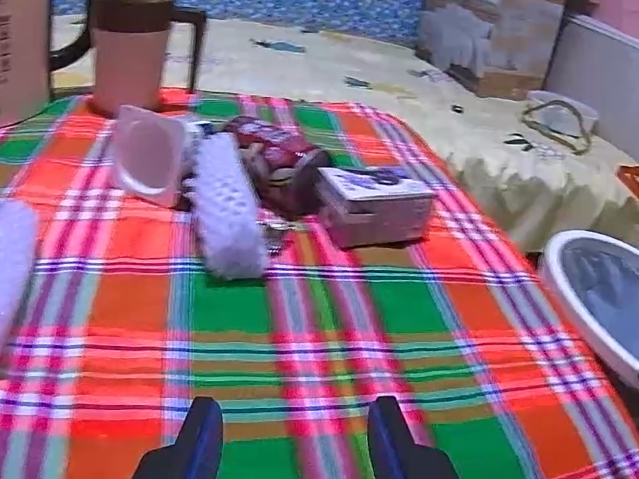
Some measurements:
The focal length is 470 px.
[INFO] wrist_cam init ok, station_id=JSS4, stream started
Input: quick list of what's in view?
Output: gripper tips, plaid cloth, small box, dark red cylinder, white textured block, pink containers
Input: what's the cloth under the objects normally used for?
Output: It's normally used to cover and protect a table.
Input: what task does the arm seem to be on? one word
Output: Grasping
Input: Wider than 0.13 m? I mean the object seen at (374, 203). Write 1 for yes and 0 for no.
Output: 0
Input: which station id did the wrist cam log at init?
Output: The station id logged is JSS4.
